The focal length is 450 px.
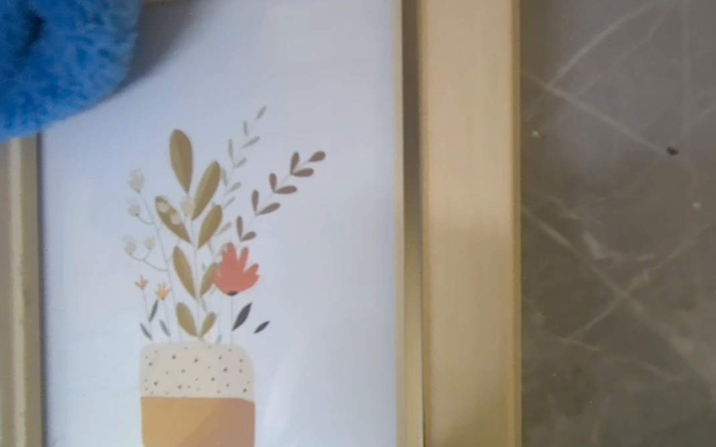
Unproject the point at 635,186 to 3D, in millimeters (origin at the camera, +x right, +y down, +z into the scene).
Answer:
(58, -7, 86)

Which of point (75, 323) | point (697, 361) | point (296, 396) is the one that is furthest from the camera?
point (75, 323)

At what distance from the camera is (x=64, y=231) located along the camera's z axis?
0.412ft

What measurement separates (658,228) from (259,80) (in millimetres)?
92

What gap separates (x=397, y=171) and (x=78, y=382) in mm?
94

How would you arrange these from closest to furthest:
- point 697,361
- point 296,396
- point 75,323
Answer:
point 697,361 → point 296,396 → point 75,323

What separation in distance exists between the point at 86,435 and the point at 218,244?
58 mm

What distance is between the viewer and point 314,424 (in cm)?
10.2

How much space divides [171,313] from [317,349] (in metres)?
0.038

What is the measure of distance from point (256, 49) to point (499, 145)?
59 mm

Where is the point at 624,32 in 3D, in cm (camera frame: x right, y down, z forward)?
(5.6, -3.8, 8.8)

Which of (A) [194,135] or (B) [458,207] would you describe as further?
(A) [194,135]

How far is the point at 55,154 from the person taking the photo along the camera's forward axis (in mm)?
128

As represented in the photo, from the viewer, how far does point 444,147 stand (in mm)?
84

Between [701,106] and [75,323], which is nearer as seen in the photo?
[701,106]

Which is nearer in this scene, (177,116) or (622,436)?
(622,436)

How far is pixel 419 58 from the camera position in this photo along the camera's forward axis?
0.285ft

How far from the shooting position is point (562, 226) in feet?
0.297

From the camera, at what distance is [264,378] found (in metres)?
0.107

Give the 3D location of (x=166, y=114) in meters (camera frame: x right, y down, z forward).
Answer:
(-0.043, -0.023, 0.117)

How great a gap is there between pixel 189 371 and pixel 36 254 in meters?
0.048

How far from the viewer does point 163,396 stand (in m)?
0.115

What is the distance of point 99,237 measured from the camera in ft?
0.401
